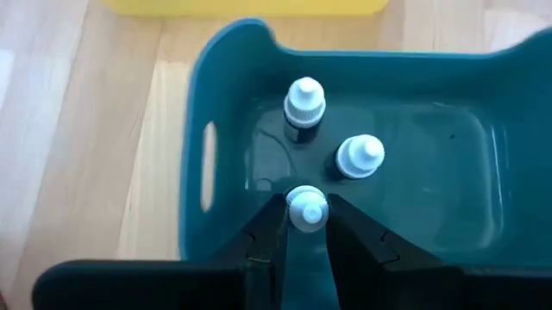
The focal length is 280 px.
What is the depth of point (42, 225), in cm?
14.5
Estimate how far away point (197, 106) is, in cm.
9.6
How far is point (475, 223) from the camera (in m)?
0.142
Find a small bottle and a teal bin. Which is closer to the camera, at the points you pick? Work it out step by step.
Small bottle: at (305, 102), depth ~ 11.0 cm
Teal bin: at (454, 108), depth ~ 15.0 cm
Comparison: 11.0 < 15.0
Answer: small bottle
